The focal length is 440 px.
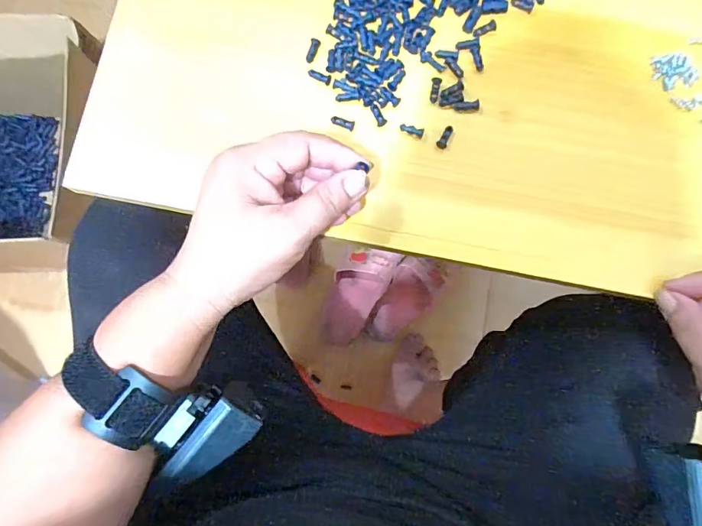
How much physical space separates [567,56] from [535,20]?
0.116 feet

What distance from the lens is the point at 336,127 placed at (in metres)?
0.301

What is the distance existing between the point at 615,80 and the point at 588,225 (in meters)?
0.112

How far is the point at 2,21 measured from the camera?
0.765 meters

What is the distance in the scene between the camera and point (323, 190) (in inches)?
9.58

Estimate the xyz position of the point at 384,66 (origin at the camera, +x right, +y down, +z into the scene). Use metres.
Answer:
(0.023, -0.138, 0.310)

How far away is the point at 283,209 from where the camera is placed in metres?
0.237

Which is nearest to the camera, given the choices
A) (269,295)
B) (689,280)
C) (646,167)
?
(689,280)

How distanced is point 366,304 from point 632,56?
51.8 centimetres

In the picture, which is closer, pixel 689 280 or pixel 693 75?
pixel 689 280

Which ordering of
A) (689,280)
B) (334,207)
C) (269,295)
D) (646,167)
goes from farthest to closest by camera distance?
1. (269,295)
2. (646,167)
3. (689,280)
4. (334,207)

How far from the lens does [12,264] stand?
0.879 metres

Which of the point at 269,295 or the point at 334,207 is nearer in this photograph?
the point at 334,207

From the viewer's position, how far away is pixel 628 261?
0.295 m

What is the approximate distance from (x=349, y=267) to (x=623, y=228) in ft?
1.562

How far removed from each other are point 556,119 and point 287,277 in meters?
0.518

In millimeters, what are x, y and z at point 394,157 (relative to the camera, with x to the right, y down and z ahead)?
(30, -72, 301)

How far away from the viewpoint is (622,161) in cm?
30.3

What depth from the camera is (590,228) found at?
297mm

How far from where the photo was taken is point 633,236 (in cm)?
29.8

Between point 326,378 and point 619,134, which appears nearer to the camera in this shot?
point 619,134

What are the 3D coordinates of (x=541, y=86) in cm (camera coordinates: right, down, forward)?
(13.6, -12.6, 31.4)

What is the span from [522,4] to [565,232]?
0.171 metres
